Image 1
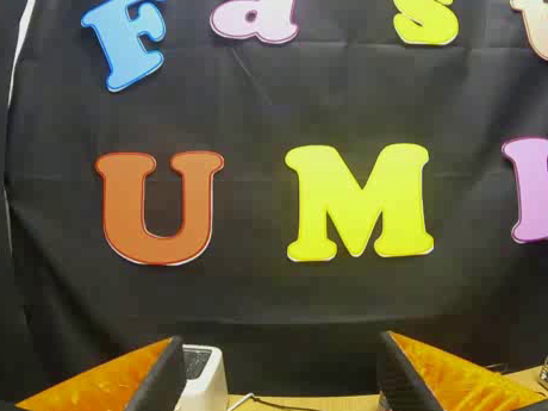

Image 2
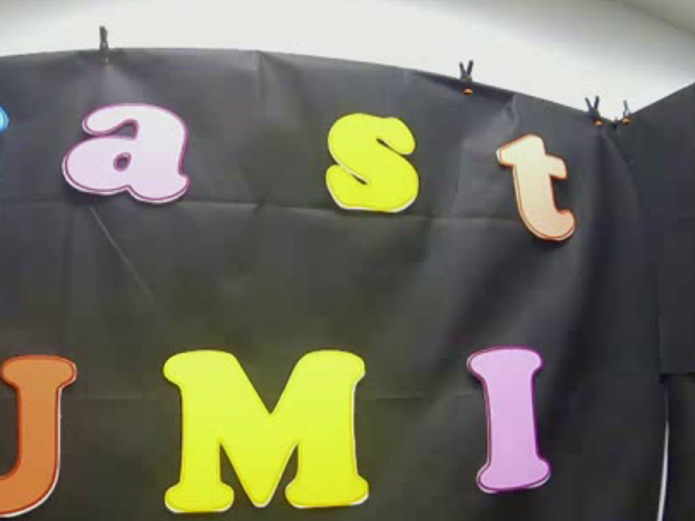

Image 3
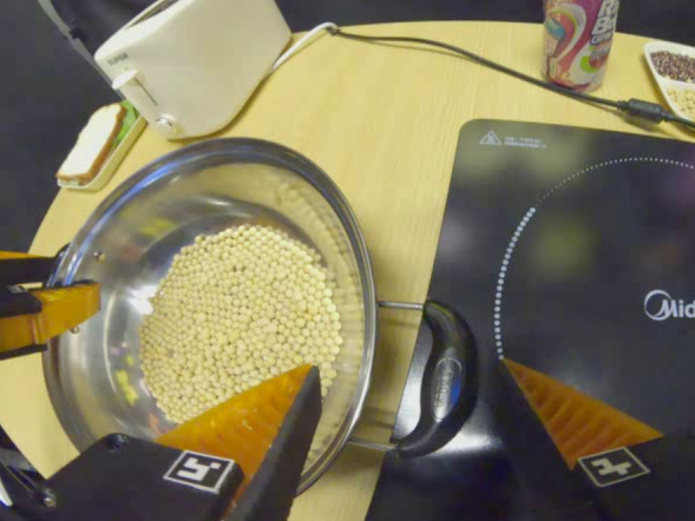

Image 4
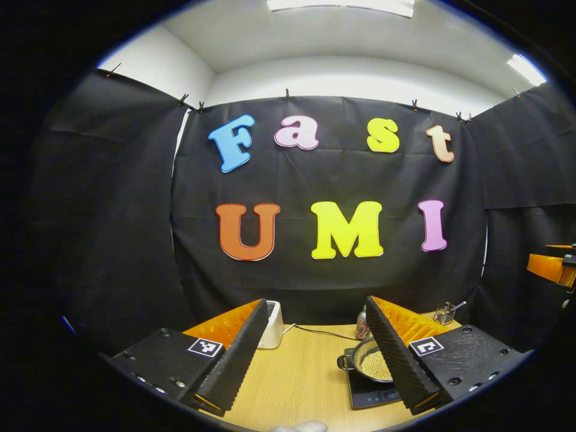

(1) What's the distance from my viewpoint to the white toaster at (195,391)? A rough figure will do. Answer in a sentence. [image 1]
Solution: That's 519 mm.
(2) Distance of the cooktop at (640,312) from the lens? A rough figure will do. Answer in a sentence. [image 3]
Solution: The camera is 147 mm from the cooktop at (640,312).
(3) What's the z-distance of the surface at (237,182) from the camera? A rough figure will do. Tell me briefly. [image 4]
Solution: Approximately 844 mm.
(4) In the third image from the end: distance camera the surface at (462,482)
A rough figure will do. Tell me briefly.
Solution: Around 872 mm.
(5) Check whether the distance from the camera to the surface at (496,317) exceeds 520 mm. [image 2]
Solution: yes
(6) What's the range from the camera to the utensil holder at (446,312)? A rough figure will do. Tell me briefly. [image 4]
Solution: 479 mm, roughly.
